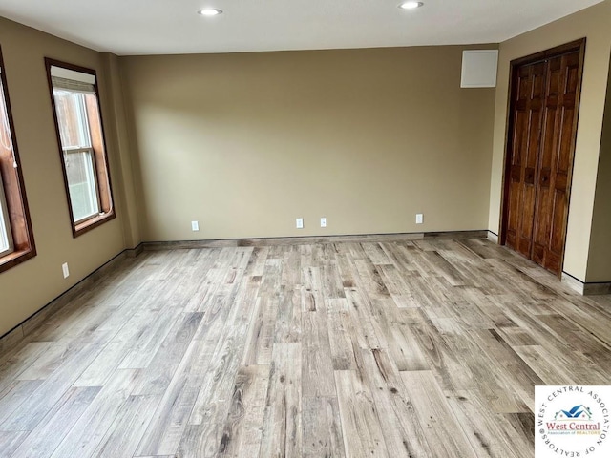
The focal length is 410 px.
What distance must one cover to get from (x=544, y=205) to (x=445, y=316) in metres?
1.76

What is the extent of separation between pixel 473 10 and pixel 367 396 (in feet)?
9.70

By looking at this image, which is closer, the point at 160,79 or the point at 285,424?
the point at 285,424

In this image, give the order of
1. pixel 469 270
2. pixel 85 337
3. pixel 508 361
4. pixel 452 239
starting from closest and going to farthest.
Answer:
1. pixel 508 361
2. pixel 85 337
3. pixel 469 270
4. pixel 452 239

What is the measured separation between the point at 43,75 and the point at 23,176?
93 centimetres

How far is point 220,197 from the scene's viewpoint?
16.8ft

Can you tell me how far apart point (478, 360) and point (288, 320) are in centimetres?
136

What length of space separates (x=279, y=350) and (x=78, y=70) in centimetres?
334

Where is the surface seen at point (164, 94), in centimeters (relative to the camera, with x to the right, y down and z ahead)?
(-164, -156, 482)

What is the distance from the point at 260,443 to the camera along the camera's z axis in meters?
1.96

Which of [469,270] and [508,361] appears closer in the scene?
[508,361]

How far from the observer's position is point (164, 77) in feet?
15.7

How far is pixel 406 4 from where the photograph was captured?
2992 mm

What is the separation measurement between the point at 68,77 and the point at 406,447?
4.06m

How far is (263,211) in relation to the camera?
520cm

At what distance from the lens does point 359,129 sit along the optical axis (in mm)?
4961

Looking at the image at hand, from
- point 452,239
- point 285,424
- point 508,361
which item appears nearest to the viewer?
point 285,424

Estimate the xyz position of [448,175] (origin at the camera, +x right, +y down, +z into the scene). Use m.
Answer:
(1.76, -0.66, 5.10)

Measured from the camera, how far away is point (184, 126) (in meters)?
4.91

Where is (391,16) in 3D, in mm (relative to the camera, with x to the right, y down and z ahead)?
(698, -1715, 3350)

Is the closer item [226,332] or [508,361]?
[508,361]

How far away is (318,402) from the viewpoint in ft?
7.32

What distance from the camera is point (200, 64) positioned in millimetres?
4750
